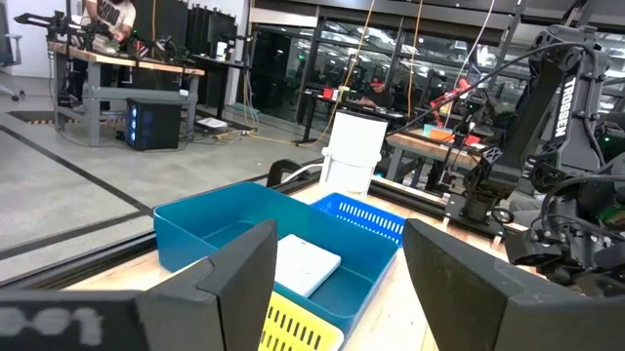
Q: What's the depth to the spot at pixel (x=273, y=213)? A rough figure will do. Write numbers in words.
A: Forty-nine centimetres
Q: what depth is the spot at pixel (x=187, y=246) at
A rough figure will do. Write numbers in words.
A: Thirty-three centimetres
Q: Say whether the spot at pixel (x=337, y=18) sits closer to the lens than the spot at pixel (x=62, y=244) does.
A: No
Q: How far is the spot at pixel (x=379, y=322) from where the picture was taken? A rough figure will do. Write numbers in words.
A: Thirty-six centimetres
